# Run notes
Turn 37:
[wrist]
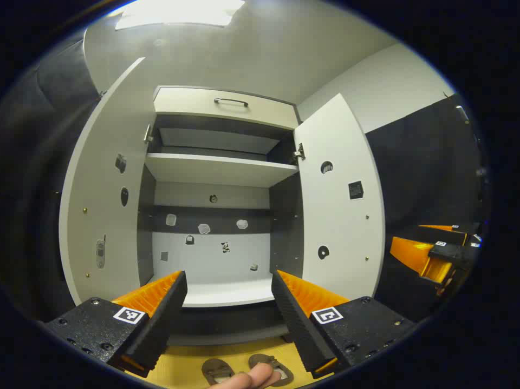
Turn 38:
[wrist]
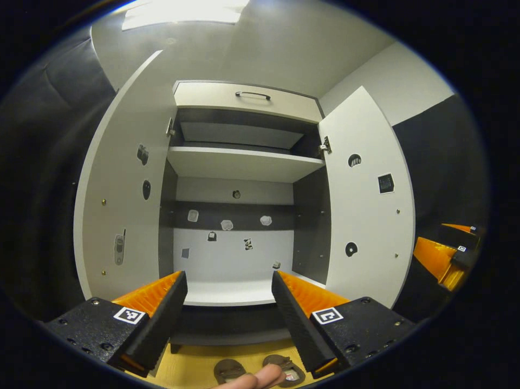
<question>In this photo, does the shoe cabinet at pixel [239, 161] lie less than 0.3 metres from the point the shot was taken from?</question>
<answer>no</answer>
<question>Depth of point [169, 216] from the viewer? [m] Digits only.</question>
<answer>0.514</answer>
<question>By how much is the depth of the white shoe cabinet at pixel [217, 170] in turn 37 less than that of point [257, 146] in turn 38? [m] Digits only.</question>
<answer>0.190</answer>
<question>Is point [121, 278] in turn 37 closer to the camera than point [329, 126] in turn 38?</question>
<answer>yes</answer>
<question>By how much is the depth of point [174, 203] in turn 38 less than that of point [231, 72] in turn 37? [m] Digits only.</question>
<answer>0.799</answer>
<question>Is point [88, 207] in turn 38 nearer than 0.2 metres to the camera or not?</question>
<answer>yes</answer>
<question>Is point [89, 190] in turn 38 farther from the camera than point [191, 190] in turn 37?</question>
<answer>no</answer>
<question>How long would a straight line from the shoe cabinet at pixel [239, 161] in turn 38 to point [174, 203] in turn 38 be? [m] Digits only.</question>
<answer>0.311</answer>
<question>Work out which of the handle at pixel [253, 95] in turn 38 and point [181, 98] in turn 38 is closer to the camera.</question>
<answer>point [181, 98] in turn 38</answer>
